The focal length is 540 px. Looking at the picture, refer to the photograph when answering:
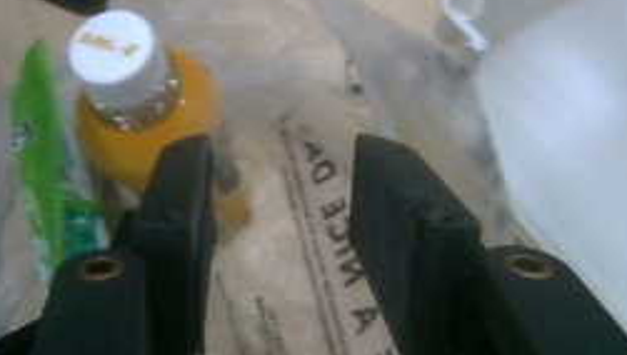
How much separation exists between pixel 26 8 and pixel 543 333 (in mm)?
415

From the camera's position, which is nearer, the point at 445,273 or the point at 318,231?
the point at 445,273

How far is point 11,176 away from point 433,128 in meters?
0.163

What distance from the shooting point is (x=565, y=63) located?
354mm

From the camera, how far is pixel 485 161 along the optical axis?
0.212 metres

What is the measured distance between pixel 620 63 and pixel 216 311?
284mm

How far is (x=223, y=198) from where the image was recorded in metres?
0.275

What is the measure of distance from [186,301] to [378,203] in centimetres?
3.5

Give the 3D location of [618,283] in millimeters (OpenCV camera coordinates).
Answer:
(156, 54, 310)

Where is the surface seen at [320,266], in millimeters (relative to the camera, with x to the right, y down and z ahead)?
(3, 49, 311)

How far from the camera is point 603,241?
31.7cm

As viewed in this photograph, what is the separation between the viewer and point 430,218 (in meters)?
0.077

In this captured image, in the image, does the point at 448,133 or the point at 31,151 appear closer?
the point at 31,151

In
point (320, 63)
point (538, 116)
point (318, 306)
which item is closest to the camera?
point (320, 63)

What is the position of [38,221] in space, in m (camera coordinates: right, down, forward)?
(-0.096, 0.016, 0.179)

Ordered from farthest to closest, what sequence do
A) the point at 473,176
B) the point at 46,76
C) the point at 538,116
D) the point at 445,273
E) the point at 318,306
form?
the point at 538,116, the point at 318,306, the point at 473,176, the point at 46,76, the point at 445,273

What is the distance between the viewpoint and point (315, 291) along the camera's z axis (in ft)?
1.002

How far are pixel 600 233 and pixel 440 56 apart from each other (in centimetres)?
14.8

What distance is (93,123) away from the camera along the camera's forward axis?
190 mm

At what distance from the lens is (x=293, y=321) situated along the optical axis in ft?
0.984

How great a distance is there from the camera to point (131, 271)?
0.067m

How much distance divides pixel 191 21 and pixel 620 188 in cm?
25.6

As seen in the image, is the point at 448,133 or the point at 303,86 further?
the point at 303,86
